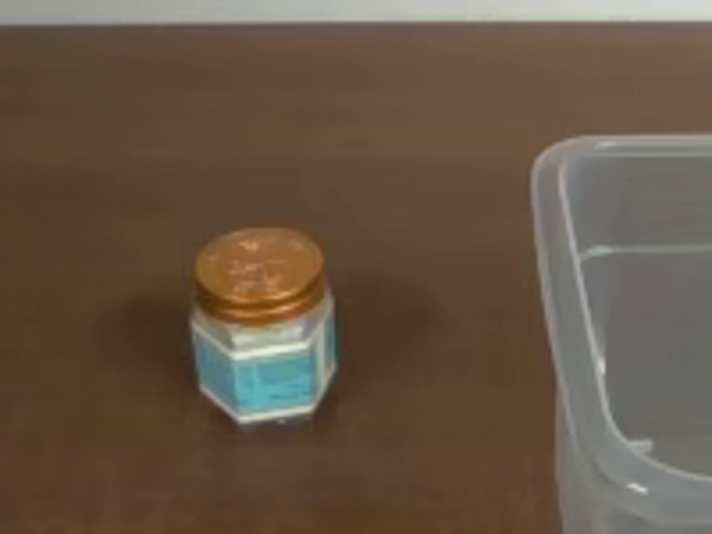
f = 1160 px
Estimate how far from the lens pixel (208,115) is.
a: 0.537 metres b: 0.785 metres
a: 0.537 metres
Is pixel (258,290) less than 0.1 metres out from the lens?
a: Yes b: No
b: No
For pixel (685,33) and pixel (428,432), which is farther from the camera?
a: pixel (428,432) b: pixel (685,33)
b: pixel (685,33)
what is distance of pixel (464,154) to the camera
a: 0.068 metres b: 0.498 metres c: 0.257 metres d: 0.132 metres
b: 0.498 metres
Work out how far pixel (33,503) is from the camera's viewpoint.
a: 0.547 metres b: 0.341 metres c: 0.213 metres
b: 0.341 metres
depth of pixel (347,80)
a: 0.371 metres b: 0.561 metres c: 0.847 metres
b: 0.561 metres
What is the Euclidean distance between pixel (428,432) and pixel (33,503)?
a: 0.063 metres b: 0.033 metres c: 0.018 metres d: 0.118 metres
d: 0.118 metres
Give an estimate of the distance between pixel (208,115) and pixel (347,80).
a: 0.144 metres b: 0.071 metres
b: 0.071 metres
